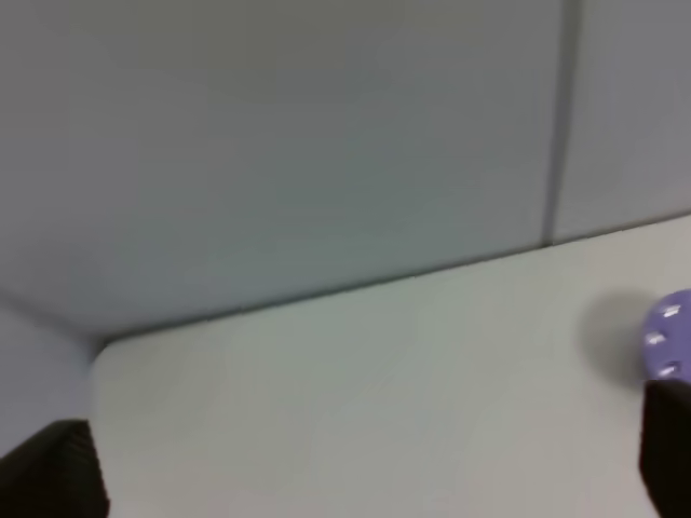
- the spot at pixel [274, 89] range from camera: 31.2 cm
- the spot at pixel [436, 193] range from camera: 42.1 cm
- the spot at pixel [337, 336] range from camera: 52.9 cm
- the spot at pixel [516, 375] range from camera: 48.7 cm
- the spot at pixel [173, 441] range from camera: 52.3 cm
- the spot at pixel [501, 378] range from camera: 48.9 cm
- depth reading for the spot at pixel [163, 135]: 33.1 cm
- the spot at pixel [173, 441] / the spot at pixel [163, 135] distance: 28.6 cm
